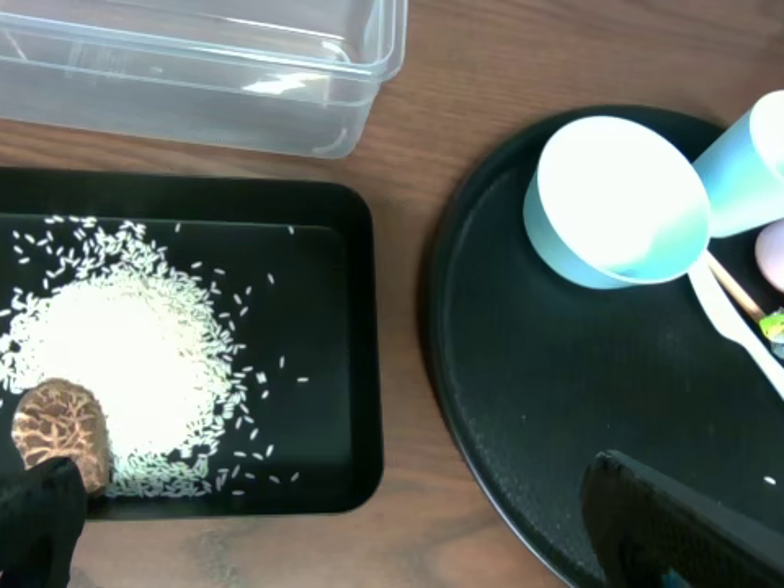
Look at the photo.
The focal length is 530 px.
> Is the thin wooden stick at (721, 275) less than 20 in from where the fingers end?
yes
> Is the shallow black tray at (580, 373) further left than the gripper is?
no
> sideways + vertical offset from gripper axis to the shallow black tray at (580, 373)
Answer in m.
right by 0.158 m, down by 0.124 m
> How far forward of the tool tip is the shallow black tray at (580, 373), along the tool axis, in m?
0.214 m
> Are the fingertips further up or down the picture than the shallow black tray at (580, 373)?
down
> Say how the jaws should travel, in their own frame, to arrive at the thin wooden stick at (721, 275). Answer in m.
right by 0.275 m, down by 0.080 m, forward by 0.273 m
